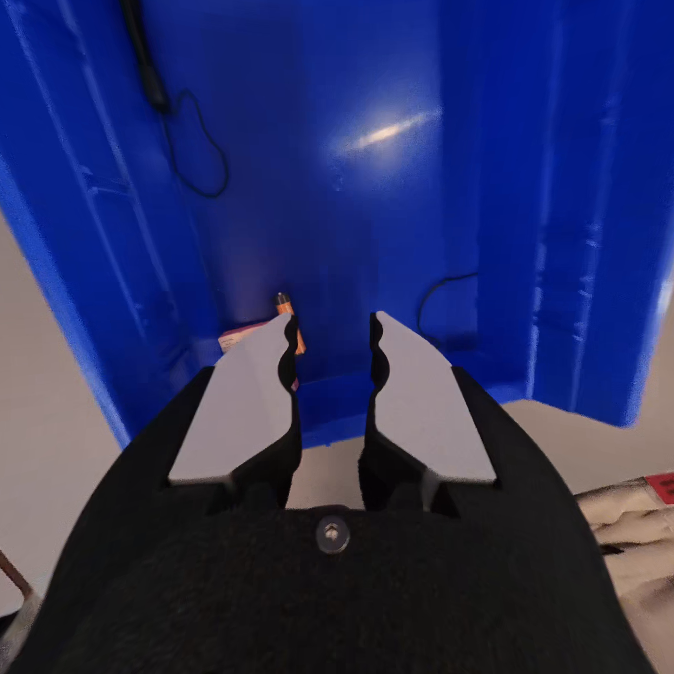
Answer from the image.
Input: Estimate how far from the lens the spot at pixel <205, 6> is. In mm, please.
Output: The camera sees the spot at pixel <205, 6> at a depth of 140 mm.
Input: Is the spot at pixel <421, 185> nearer the camera than the spot at pixel <10, 640> is? True or false?
Output: true
Input: Say whether the spot at pixel <262, 423> sits closer to the lens than the blue plastic bin at <346, 164> does. True or false?
Output: true
